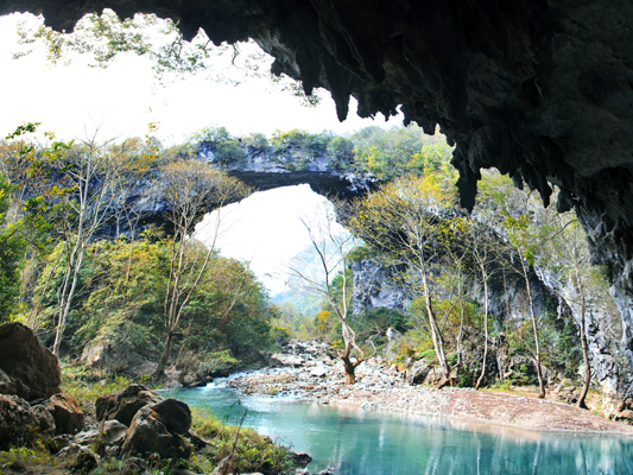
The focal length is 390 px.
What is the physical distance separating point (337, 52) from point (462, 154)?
2.50 meters

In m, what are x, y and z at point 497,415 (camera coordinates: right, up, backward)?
(5.46, -5.36, -11.60)

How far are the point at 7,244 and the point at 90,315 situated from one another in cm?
1077

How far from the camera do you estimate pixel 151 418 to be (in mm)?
5842

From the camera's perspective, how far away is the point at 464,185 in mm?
5706

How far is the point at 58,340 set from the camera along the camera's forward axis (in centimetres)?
1112

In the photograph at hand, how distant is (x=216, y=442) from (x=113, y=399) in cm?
202

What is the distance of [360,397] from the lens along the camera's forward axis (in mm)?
14419

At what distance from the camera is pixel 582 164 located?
4.83m

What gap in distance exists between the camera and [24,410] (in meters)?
5.33

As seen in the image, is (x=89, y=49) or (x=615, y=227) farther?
(x=89, y=49)

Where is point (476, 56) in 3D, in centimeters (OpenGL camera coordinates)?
(168, 190, -402)

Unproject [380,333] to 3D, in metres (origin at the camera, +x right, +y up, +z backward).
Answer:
(4.12, -6.10, -24.73)

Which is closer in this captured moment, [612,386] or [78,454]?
[78,454]

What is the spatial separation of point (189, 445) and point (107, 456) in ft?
3.63

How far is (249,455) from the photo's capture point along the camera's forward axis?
6.33 m

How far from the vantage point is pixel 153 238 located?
2461 centimetres

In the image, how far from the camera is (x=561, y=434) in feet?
32.9

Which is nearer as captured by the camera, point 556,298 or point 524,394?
point 524,394

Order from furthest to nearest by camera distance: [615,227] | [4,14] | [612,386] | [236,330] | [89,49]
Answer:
1. [236,330]
2. [612,386]
3. [89,49]
4. [615,227]
5. [4,14]

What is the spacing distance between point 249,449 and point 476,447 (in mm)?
5300

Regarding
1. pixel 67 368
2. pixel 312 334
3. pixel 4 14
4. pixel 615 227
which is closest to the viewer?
pixel 4 14

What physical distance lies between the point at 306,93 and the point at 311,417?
31.1 ft
